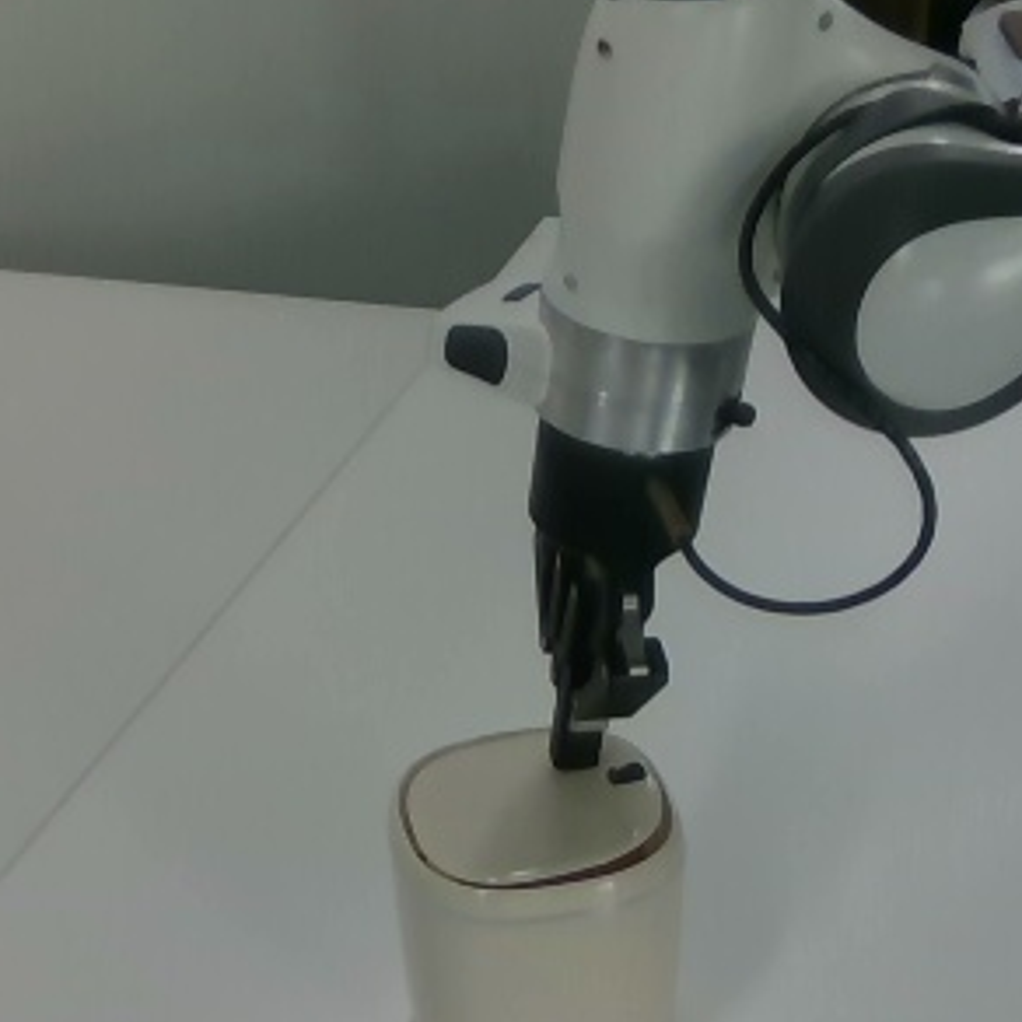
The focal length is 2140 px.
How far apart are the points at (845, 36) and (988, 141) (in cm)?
7.4
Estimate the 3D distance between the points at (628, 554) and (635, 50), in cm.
20.6
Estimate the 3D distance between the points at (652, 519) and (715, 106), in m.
0.174
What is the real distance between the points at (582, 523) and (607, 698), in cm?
7.9
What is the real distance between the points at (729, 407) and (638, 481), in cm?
4.6
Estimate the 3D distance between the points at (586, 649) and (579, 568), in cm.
3.7
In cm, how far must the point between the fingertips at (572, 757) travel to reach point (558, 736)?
2.0
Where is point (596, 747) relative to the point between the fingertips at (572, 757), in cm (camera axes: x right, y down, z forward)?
1.0, -0.4, -1.9
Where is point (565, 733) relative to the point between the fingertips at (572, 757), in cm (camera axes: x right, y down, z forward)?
-0.5, -1.1, -1.9
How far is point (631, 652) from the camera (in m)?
0.896
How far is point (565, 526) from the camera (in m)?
0.886
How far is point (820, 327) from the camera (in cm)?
73.8
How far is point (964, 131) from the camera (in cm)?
74.6
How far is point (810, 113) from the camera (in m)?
0.790
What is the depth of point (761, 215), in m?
0.803
